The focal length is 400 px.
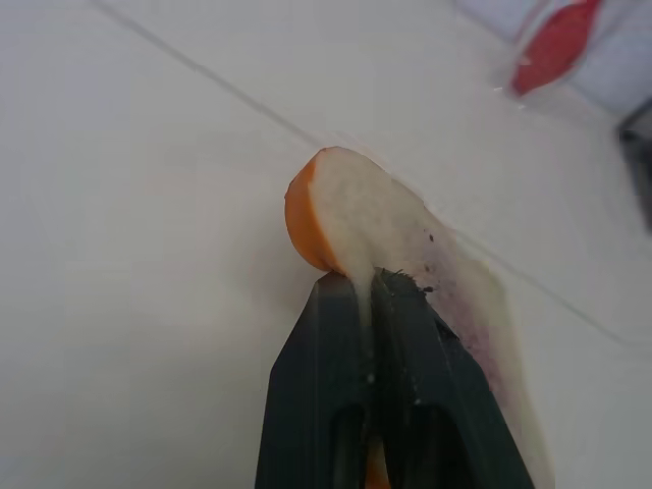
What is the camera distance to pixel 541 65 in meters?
0.372

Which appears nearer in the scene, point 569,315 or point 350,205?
point 350,205

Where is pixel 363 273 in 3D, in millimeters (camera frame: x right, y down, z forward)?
(9, 6, 95)

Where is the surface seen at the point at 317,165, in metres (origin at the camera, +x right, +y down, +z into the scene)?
(-0.002, -0.022, 0.108)

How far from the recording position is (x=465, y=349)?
0.068m

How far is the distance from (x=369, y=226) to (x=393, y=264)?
12 mm

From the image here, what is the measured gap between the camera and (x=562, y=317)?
0.771 feet

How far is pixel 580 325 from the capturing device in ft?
0.780

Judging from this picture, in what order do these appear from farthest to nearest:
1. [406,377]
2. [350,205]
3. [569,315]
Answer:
[569,315] > [350,205] > [406,377]

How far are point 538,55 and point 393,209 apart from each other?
0.350 m

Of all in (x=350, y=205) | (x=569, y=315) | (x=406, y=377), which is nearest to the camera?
(x=406, y=377)

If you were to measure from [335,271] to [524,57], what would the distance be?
0.382m

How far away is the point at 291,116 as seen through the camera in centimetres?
24.2

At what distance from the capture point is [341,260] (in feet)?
0.309

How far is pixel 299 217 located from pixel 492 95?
0.369m

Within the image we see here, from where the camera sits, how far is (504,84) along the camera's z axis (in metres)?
0.398

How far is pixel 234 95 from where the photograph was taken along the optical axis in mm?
232

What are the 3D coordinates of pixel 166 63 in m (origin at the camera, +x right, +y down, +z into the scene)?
(-0.088, -0.102, 0.224)

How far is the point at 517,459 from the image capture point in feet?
0.182

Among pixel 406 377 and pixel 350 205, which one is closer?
pixel 406 377

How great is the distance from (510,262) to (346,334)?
20.9 centimetres

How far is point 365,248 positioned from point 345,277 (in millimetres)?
12
